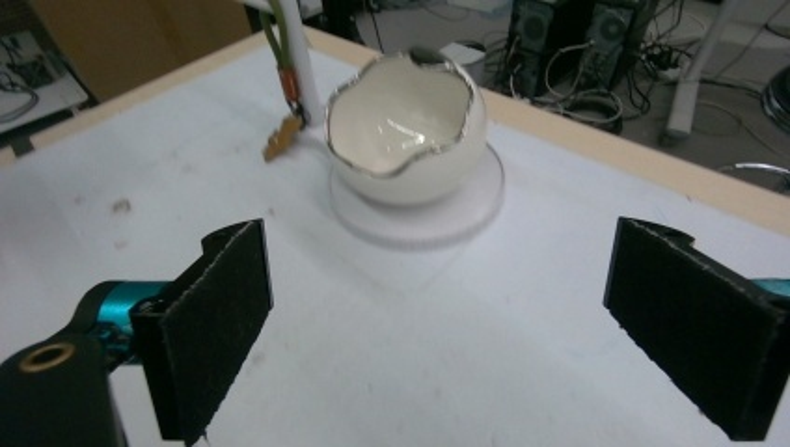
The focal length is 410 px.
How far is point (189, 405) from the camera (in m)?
0.07
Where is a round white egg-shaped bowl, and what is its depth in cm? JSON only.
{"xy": [407, 118], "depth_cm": 36.5}
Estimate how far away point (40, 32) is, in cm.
164.9
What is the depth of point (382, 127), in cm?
36.5
